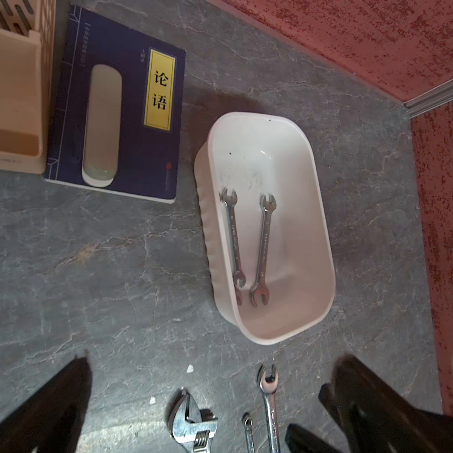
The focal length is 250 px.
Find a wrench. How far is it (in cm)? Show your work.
Pixel: (259, 291)
Endpoints: (259, 300), (267, 197)
Size in the image = sqrt((267 - 259)^2 + (300 - 197)^2) = 103 px
Actual size ≈ 14.0 cm
Depth = focal length * actual size / size in the image = 250 * 14.0 / 103 = 34.0 cm
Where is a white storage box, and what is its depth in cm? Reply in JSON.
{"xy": [254, 157], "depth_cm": 37.8}
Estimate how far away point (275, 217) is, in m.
0.385
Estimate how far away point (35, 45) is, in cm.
17.4
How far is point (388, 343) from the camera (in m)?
0.487
